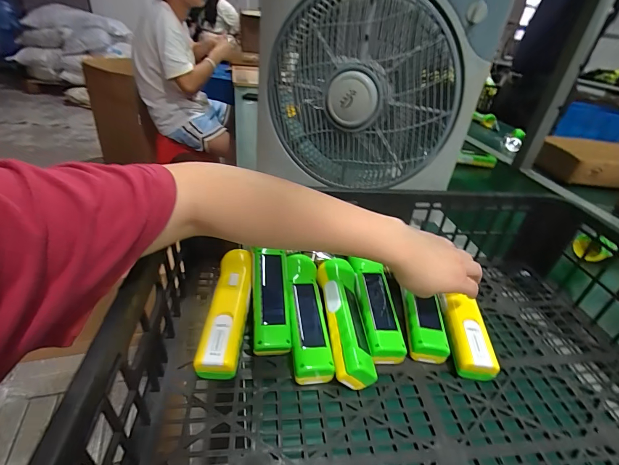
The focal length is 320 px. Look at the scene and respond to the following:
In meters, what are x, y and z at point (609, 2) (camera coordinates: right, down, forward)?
(0.747, -0.571, 0.806)

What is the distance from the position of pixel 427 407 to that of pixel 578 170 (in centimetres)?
97.2

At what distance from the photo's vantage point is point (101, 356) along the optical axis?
0.223 metres

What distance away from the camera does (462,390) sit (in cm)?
36.6

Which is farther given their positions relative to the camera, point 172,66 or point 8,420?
point 172,66

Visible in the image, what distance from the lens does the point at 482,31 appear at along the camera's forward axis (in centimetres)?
45.0

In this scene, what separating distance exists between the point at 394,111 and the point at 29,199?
1.637 ft

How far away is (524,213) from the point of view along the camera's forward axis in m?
0.513

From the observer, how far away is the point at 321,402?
0.340 m

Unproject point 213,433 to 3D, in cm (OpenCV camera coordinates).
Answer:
(-8.9, 18.6, 30.1)

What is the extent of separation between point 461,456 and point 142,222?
1.151 feet

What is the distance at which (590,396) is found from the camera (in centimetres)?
37.4

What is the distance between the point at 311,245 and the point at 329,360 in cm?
12.9

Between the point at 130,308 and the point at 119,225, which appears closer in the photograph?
the point at 119,225

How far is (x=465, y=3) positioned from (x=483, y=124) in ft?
4.088

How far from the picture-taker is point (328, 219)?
29.1 centimetres

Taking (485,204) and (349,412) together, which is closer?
(349,412)

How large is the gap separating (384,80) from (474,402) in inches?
18.46

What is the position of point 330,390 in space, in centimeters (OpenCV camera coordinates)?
(2.3, 17.1, 35.2)

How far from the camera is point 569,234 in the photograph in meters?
0.507

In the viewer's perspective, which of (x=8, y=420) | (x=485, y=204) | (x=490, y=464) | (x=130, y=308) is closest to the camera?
(x=130, y=308)

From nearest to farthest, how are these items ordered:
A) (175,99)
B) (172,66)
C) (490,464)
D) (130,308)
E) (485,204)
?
(130,308)
(490,464)
(485,204)
(172,66)
(175,99)

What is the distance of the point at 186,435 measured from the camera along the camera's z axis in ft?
0.977
